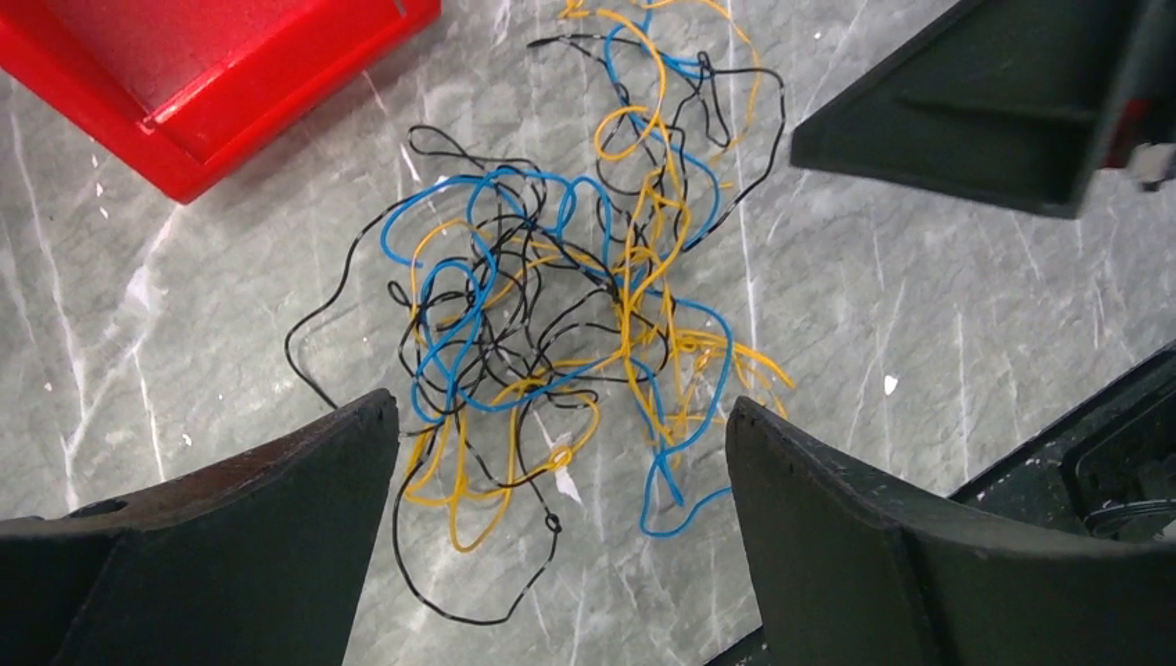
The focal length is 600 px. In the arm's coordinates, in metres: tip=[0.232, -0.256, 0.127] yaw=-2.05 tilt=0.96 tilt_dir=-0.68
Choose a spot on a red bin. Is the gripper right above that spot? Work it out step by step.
Red bin: at (197, 97)
Going straight down, the gripper lands at: (500, 388)
Gap right in the picture ≈ -0.105 m
Gap up in the picture ≈ 0.094 m
Picture right, in the arm's axes = (cos(yaw), sin(yaw)) = (cos(-2.05), sin(-2.05)) = (-0.461, -0.887)
Picture up, in the arm's axes = (-sin(yaw), cos(yaw)) = (0.887, -0.461)
Move = gap right × picture right + gap up × picture up = -0.105 × (-0.461, -0.887) + 0.094 × (0.887, -0.461) = (0.132, 0.050) m
Target = tip + move = (0.232, -0.256) + (0.132, 0.050) = (0.364, -0.206) m
Distance to move = √(0.132² + 0.050²) = 0.141 m
Lined up (within 0.02 m)? 0.141 ≥ 0.02, so no
